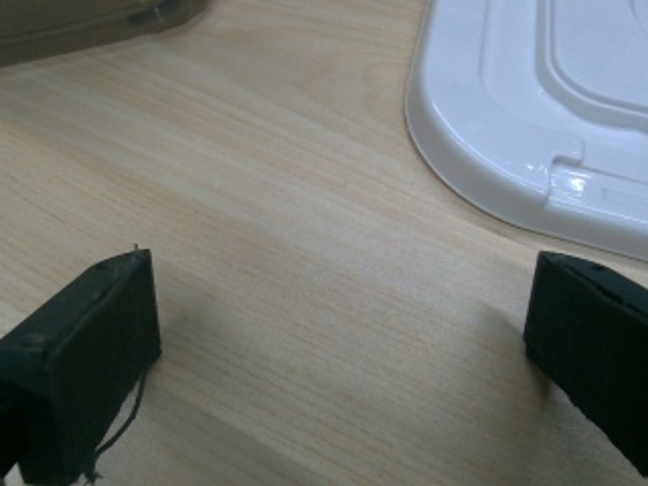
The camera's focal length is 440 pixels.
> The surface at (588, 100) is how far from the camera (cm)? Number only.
12.6
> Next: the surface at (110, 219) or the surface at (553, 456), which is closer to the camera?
surface at (553, 456)
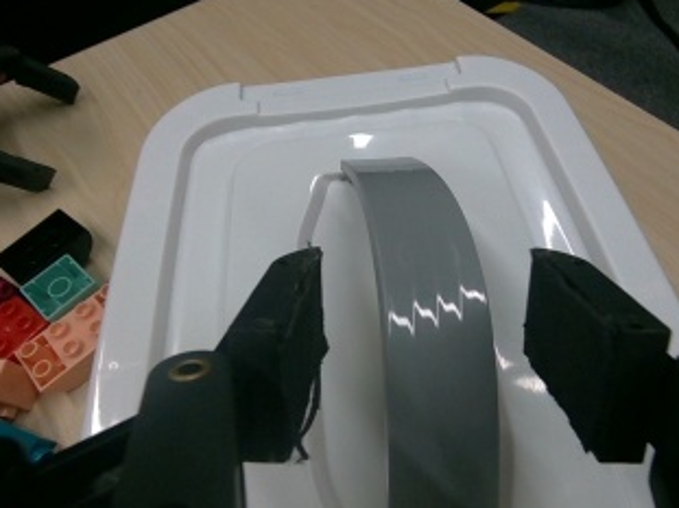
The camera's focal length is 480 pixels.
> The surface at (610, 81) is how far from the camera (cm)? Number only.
126.3
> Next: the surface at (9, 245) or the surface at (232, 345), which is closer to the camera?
surface at (232, 345)
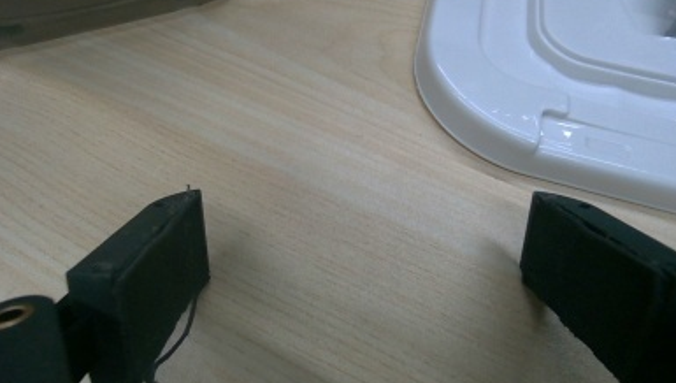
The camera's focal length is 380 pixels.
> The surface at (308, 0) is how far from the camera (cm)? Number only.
15.2
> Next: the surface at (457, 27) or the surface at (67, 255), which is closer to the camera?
surface at (67, 255)
